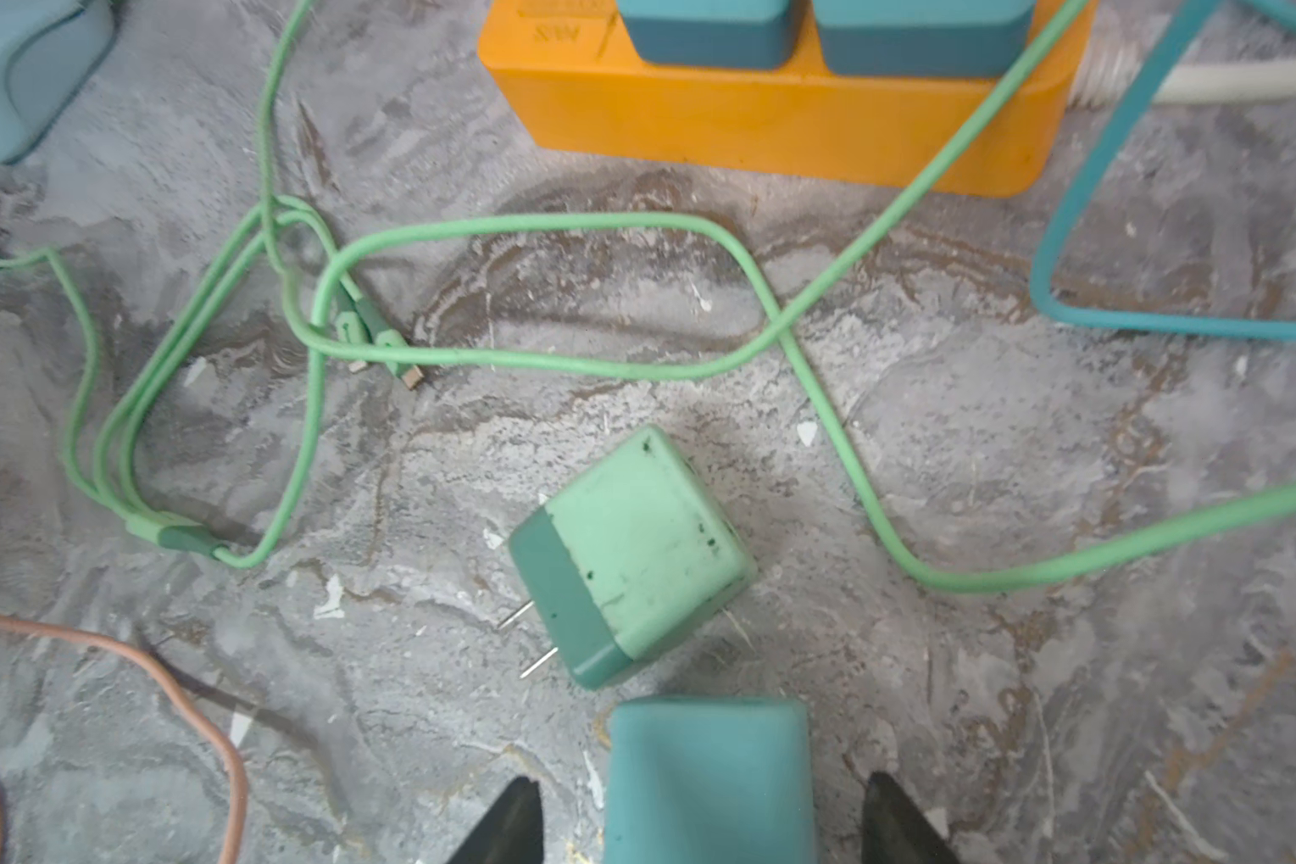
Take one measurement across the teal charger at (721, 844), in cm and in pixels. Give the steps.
Real span: about 4.1 cm
Edge pixels: (605, 843), (816, 846)
Span in pixels = sqrt((816 - 605)^2 + (846 - 843)^2) = 211 px
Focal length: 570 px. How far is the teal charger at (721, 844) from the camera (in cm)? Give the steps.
Depth = focal length * real span / span in pixels = 570 * 4.1 / 211 = 11.1 cm
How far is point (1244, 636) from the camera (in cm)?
11.4
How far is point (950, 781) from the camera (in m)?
0.123
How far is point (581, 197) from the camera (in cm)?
18.5
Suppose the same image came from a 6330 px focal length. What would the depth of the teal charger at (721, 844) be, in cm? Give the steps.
Depth = focal length * real span / span in pixels = 6330 * 4.1 / 211 = 123.0 cm
